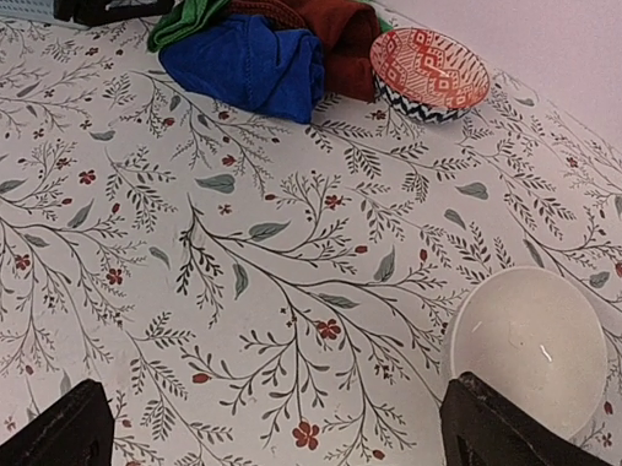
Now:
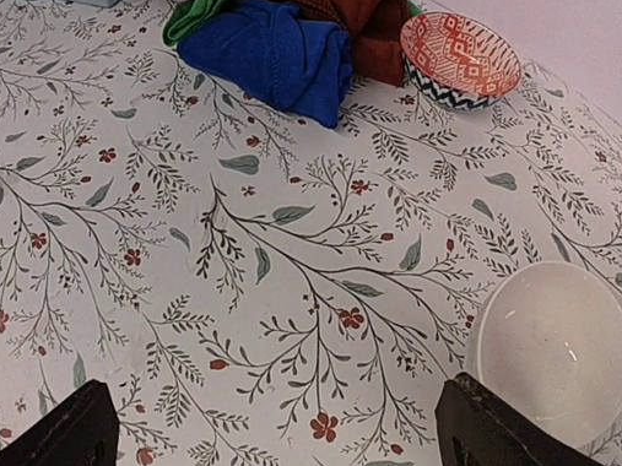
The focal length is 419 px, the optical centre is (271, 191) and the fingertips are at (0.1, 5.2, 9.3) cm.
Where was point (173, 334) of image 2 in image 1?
[156, 350]
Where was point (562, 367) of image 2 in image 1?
[538, 368]
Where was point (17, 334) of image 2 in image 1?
[4, 354]
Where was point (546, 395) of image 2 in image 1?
[523, 396]
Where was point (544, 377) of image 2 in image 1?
[520, 379]
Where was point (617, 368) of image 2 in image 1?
[593, 367]
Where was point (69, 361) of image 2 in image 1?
[56, 379]
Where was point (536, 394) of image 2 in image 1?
[514, 396]
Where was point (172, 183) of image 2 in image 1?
[151, 203]
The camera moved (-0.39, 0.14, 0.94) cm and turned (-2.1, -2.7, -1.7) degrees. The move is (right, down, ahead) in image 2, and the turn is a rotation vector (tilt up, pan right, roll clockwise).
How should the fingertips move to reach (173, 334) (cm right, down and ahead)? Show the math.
Match in image 1: (156, 350)
Lens distortion: too large to triangulate
Depth by eye ≈ 26.5 cm
Right of the camera ≈ -6.6 cm
Down from the camera ≈ 9.6 cm
Offset = (right, down, depth) - fingertips = (-6.6, 9.6, 26.5) - (0.1, 5.2, 9.3) = (-6.7, 4.4, 17.2) cm
Between the fingers? no
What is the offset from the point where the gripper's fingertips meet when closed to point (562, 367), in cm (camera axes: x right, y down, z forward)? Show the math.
Match in image 1: (538, 368)
Lens distortion: too large to triangulate
Depth by eye ≈ 21.7 cm
Right of the camera ≈ 19.6 cm
Down from the camera ≈ 11.8 cm
Offset = (right, down, depth) - fingertips = (19.6, 11.8, 21.7) - (0.1, 5.2, 9.3) = (19.5, 6.6, 12.4) cm
Between the fingers? no
